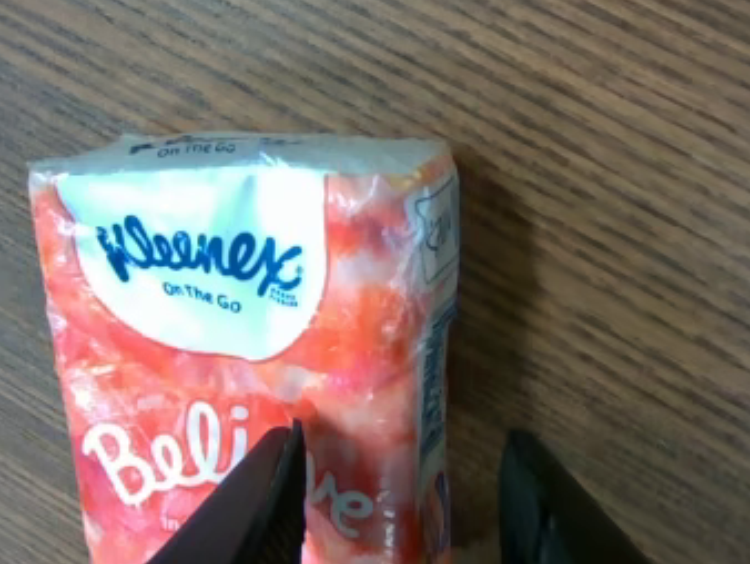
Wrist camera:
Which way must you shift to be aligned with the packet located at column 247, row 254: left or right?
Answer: Left.
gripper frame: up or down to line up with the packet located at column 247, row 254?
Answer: Up.
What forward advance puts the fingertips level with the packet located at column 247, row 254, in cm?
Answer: About 0.6 centimeters.
